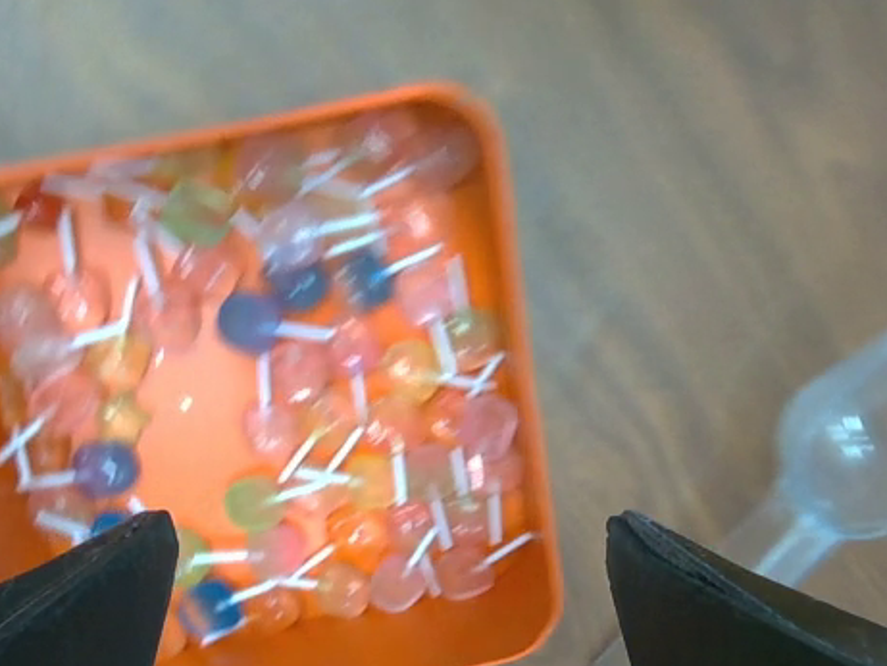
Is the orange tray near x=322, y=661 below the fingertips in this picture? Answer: yes
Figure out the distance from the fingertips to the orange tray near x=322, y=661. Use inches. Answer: 5.8 in
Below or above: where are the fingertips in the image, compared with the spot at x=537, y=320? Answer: below
